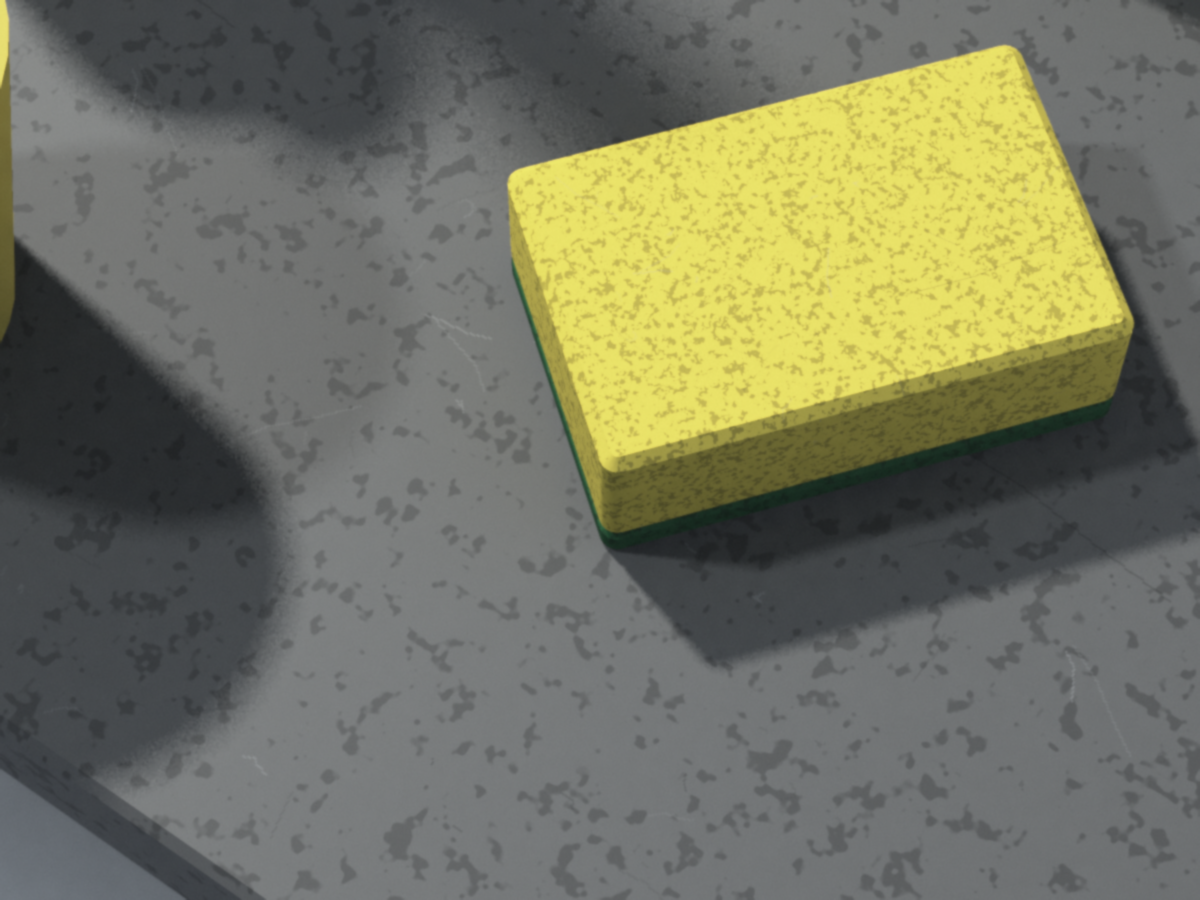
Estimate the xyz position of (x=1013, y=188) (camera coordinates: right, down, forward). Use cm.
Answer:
(7.3, -4.6, 60.1)

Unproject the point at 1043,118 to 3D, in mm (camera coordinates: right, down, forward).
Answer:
(80, -59, 608)

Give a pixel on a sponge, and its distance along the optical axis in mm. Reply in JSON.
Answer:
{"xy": [815, 295], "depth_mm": 591}

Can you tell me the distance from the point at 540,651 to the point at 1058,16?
167 mm

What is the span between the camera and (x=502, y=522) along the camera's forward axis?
0.609 m

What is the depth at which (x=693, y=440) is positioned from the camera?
0.579m

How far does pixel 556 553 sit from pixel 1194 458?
0.384 feet

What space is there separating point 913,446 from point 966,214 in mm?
42

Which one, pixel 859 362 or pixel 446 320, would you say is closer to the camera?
pixel 859 362

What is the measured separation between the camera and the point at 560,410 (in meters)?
0.614

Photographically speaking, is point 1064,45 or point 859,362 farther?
point 1064,45

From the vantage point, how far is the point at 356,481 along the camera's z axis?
61.3cm

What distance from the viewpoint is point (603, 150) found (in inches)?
23.82

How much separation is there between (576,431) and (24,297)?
110 mm

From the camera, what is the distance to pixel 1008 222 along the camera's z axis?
598 millimetres

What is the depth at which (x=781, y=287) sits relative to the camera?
0.592 metres

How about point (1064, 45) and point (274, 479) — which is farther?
point (1064, 45)

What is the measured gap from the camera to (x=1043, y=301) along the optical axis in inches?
23.25
